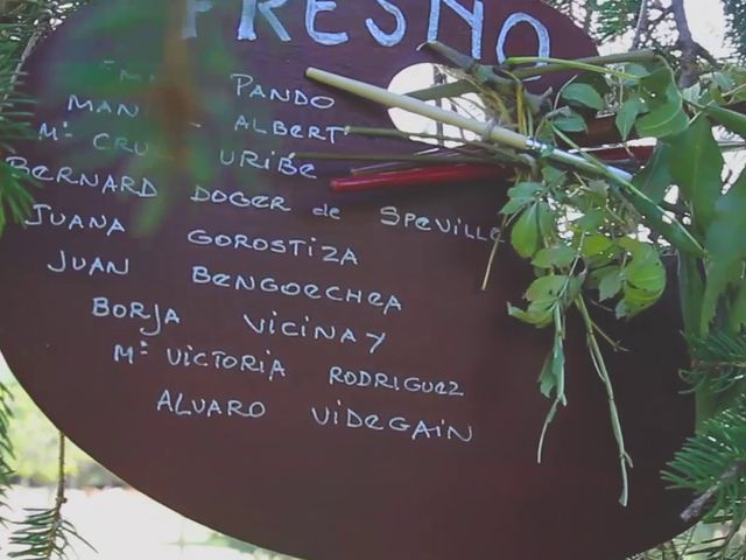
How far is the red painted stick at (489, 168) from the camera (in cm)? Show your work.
Endpoints: (330, 180), (651, 154)
Actual size: about 14.4 cm
Size in the image = sqrt((651 - 330)^2 + (180 - 154)^2) = 322 px
Focal length: about 970 px
Depth = focal length * actual size / size in the image = 970 * 14.4 / 322 = 43.4 cm
